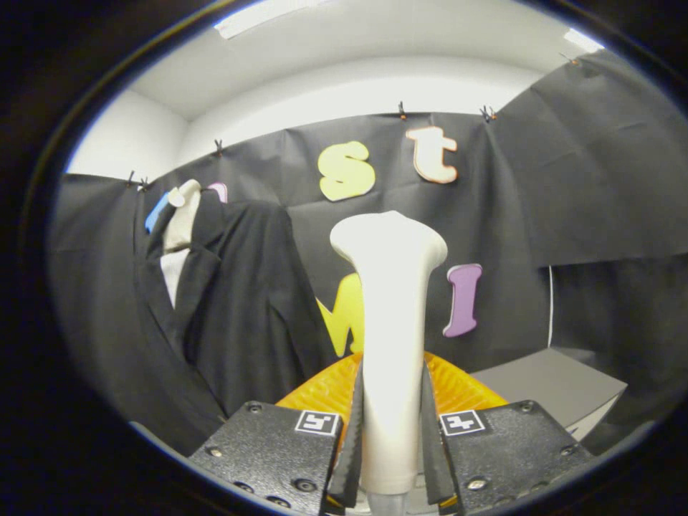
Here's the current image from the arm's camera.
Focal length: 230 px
Relative to the camera, pixel column 481, row 145 sits at a depth of 0.665 m.
The black jacket at pixel column 239, row 309 and the white garment steamer at pixel column 390, row 322 are 0.248 m apart.
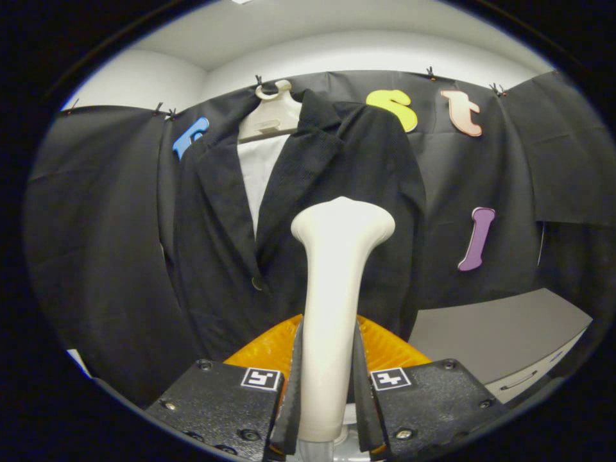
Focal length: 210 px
Relative to the camera, pixel column 471, row 242 sits at a depth of 0.621 m.
The black jacket at pixel column 222, row 256 and the garment steamer at pixel column 335, row 301 are 0.214 m apart.
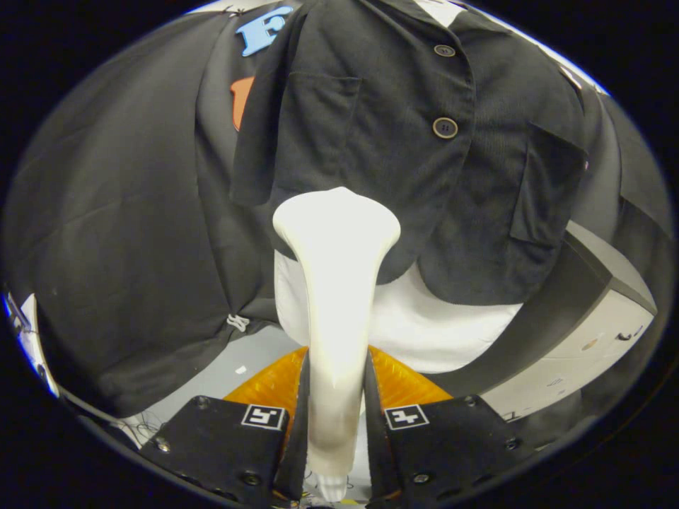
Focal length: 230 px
Relative to the camera, the white garment steamer at pixel column 334, row 297 sits at a depth of 0.127 m.
The white garment steamer at pixel column 334, row 297 and the dark jacket at pixel column 405, row 141 are 0.164 m apart.
